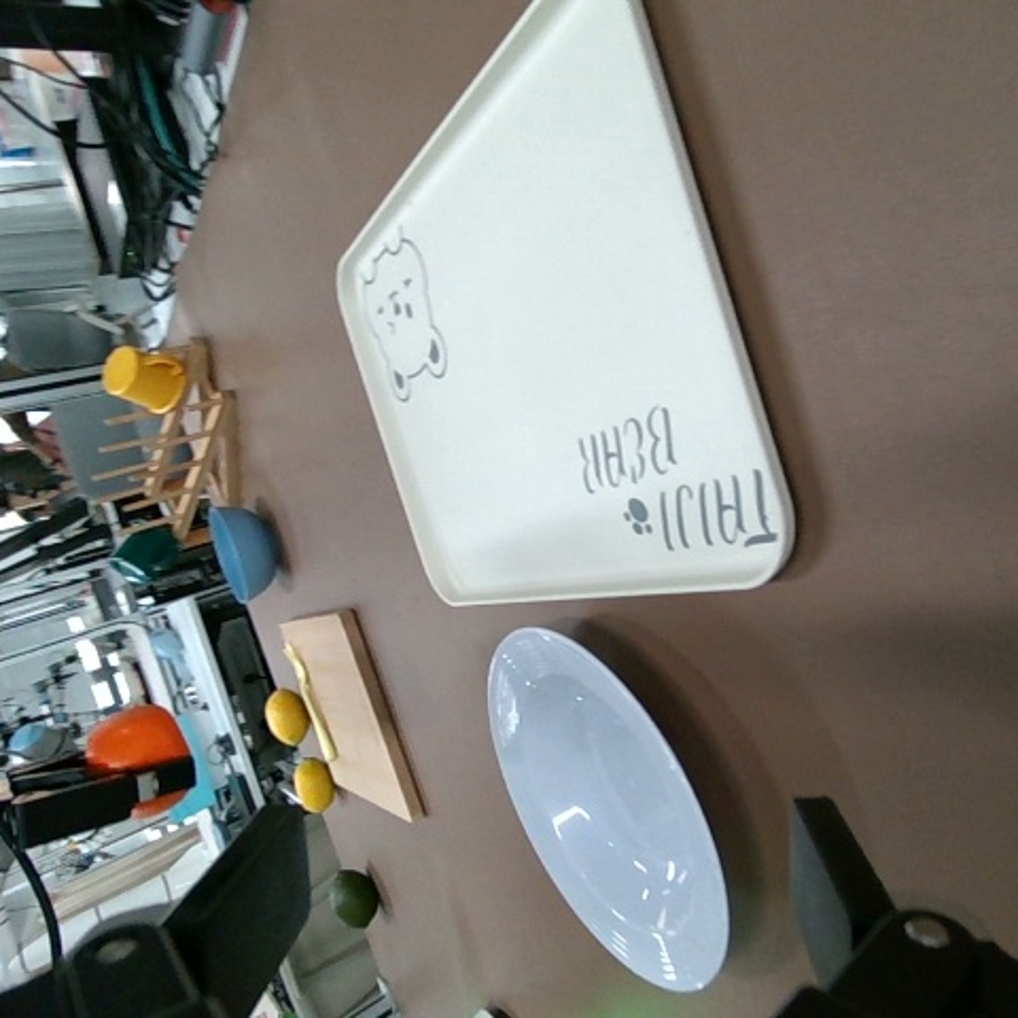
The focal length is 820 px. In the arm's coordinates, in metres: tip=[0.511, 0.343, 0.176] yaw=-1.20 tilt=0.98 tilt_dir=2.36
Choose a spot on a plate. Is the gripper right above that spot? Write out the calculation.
Plate: pixel (603, 796)
Going straight down, the gripper lands at: (1012, 550)
Error right in the image ~ -0.199 m
Error up in the image ~ -0.255 m
Image right, in the arm's axes = (cos(yaw), sin(yaw)) = (cos(-1.20), sin(-1.20)) = (0.362, -0.932)
Image up, in the arm's axes = (-sin(yaw), cos(yaw)) = (0.932, 0.362)
Move = error right * image right + error up * image up = -0.199 * (0.362, -0.932) + (-0.255) * (0.932, 0.362) = (-0.310, 0.093) m
Target = tip + move = (0.511, 0.343) + (-0.310, 0.093) = (0.201, 0.436) m
Distance to move = sqrt((-0.310)**2 + 0.093**2) = 0.324 m
Lined up (within 0.02 m)? 0.324 >= 0.02, so no
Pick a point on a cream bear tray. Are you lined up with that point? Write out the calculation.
Cream bear tray: pixel (537, 308)
Going straight down, the gripper lands at: (1012, 550)
Error right in the image ~ -0.261 m
Error up in the image ~ 0.032 m
Image right, in the arm's axes = (cos(yaw), sin(yaw)) = (cos(-1.20), sin(-1.20)) = (0.362, -0.932)
Image up, in the arm's axes = (-sin(yaw), cos(yaw)) = (0.932, 0.362)
Move = error right * image right + error up * image up = -0.261 * (0.362, -0.932) + 0.032 * (0.932, 0.362) = (-0.065, 0.255) m
Target = tip + move = (0.511, 0.343) + (-0.065, 0.255) = (0.446, 0.598) m
Distance to move = sqrt((-0.065)**2 + 0.255**2) = 0.263 m
Lined up (within 0.02 m)? 0.263 >= 0.02, so no
